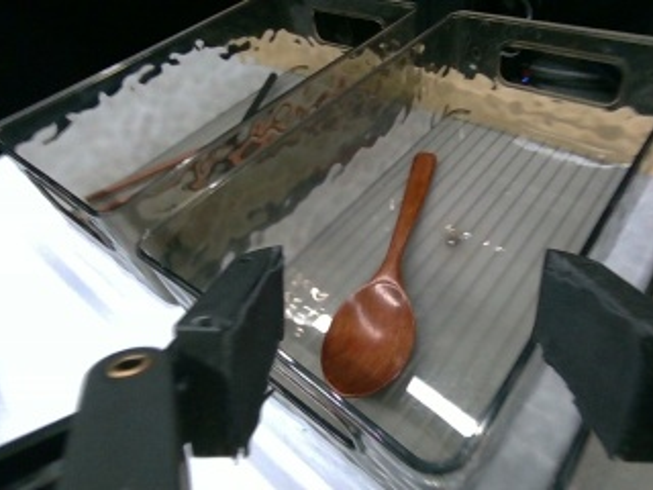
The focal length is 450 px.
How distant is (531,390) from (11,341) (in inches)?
11.46

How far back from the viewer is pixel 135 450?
0.167ft

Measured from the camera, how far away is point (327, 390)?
13.2cm

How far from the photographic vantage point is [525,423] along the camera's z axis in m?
0.181

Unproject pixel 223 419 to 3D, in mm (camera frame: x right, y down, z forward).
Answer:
(-16, 27, 70)

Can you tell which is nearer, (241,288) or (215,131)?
(241,288)

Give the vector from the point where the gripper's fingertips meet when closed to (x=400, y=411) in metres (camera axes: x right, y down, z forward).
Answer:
(0.014, 0.068, 0.086)

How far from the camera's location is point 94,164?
0.351 metres

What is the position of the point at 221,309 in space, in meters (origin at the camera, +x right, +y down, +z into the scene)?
(-0.017, 0.010, 0.074)

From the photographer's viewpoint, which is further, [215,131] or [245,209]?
[215,131]

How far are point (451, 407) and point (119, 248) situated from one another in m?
0.186

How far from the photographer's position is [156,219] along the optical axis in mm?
230

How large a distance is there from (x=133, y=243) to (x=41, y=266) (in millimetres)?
133

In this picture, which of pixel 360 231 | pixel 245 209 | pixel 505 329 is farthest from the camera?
pixel 360 231

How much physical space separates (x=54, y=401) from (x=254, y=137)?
0.174 m

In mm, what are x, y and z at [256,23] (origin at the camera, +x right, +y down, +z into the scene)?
(-62, -198, 402)

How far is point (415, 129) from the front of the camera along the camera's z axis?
32.0 cm

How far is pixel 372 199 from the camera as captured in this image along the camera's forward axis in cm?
29.6

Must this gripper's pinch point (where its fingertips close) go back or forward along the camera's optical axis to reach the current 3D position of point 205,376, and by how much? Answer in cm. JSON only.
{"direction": "back", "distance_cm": 4.2}

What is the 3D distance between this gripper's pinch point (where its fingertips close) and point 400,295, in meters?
0.114

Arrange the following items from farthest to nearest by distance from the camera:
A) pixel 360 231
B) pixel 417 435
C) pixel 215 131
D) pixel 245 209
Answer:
1. pixel 215 131
2. pixel 360 231
3. pixel 245 209
4. pixel 417 435

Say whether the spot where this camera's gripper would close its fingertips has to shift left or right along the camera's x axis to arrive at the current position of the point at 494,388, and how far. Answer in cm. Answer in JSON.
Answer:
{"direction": "right", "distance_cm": 5.7}

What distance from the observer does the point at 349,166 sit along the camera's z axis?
0.923 ft

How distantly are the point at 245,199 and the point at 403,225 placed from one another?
91 mm

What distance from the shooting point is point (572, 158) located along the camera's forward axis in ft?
0.931

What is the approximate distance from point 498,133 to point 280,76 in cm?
22.8

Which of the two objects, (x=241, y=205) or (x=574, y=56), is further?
(x=574, y=56)
